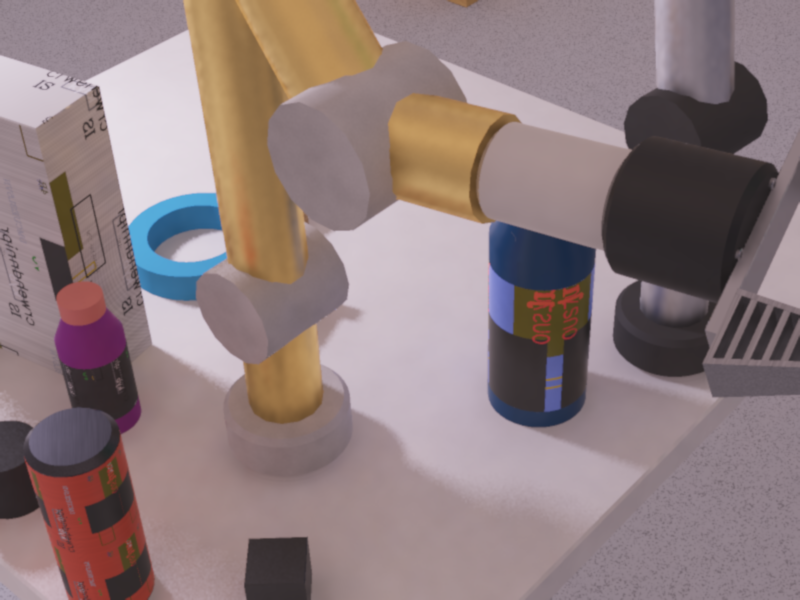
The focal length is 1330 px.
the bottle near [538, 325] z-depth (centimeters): 86
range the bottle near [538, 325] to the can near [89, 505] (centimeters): 30
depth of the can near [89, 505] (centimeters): 73
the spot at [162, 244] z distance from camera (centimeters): 109
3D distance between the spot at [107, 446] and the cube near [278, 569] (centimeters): 13
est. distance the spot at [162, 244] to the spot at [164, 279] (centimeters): 8
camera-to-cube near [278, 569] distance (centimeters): 78
